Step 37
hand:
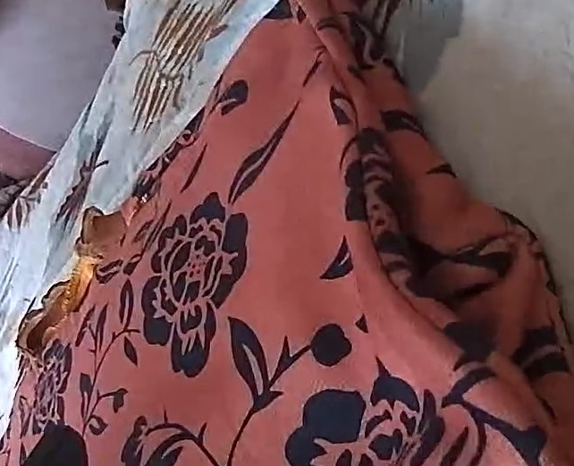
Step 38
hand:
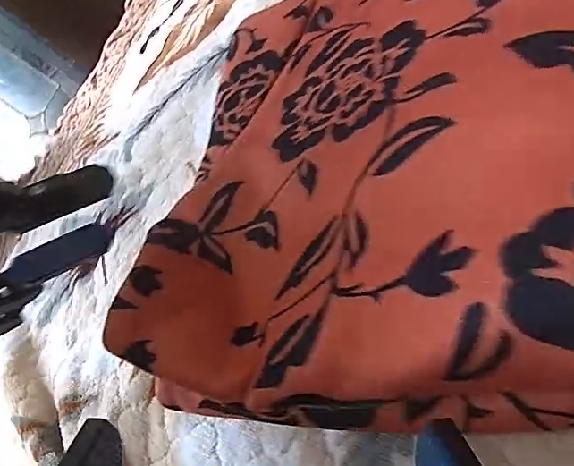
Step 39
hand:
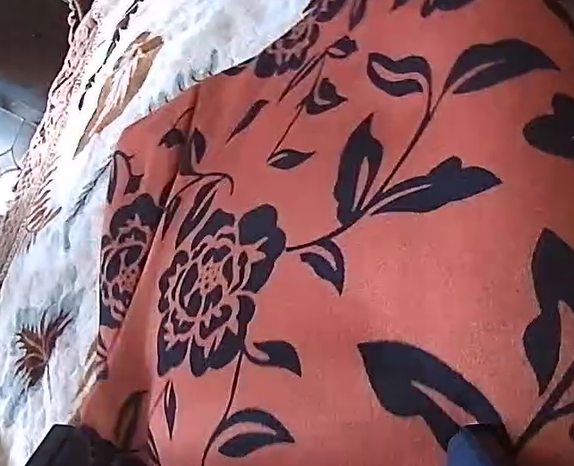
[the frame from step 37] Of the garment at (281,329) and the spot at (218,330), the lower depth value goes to the garment at (281,329).
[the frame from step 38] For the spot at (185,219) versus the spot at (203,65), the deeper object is the spot at (203,65).
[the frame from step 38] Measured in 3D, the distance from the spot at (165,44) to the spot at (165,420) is 48.6 cm.
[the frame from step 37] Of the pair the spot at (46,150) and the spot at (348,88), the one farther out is the spot at (46,150).
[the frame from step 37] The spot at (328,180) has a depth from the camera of 15.8 cm.
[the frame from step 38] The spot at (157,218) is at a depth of 36.8 cm.
